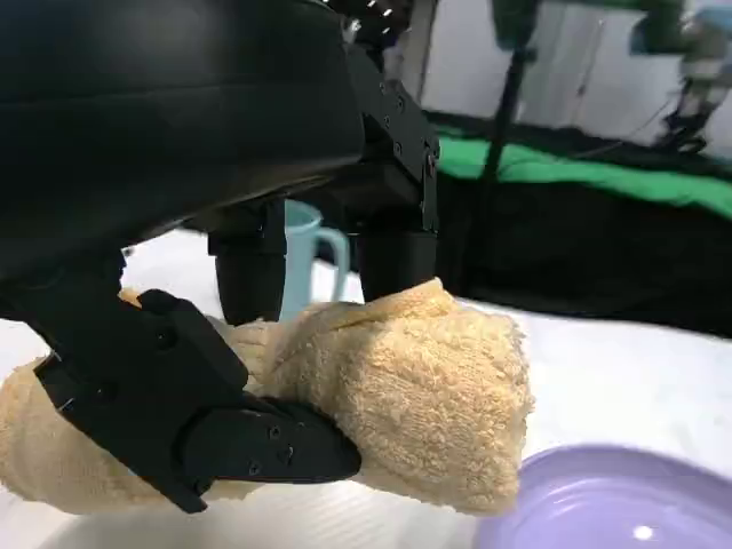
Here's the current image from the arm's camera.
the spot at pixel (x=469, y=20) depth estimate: 1141mm.
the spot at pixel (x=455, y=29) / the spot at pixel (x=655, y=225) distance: 766mm.
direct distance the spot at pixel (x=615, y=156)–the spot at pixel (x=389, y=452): 1025mm.
